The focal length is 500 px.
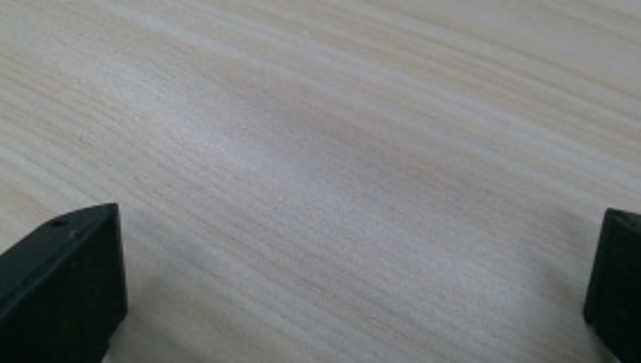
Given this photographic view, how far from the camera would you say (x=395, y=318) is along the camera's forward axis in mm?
99

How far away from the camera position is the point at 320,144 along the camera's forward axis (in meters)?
0.118

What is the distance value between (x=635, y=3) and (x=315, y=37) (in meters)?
0.090

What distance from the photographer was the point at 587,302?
100mm

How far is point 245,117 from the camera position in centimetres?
12.1

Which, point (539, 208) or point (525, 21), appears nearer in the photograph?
point (539, 208)

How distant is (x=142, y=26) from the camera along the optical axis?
0.439 ft

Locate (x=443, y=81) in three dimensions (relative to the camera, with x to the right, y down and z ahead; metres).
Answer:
(0.031, -0.025, 0.127)

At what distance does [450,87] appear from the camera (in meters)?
0.126

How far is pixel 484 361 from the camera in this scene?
0.315ft

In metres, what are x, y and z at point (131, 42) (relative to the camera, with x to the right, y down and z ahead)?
(-0.051, -0.037, 0.131)

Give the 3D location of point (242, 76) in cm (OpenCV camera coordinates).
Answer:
(-2.0, -2.7, 12.6)

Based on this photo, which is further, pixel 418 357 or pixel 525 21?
pixel 525 21

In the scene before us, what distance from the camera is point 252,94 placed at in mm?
124

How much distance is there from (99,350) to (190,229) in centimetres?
3.6

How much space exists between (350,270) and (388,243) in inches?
0.41

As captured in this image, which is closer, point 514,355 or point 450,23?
point 514,355

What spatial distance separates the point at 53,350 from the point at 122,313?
1.36 inches

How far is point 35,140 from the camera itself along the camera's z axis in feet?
0.383

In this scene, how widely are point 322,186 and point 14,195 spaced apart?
2.77 inches

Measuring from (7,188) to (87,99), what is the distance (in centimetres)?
2.8
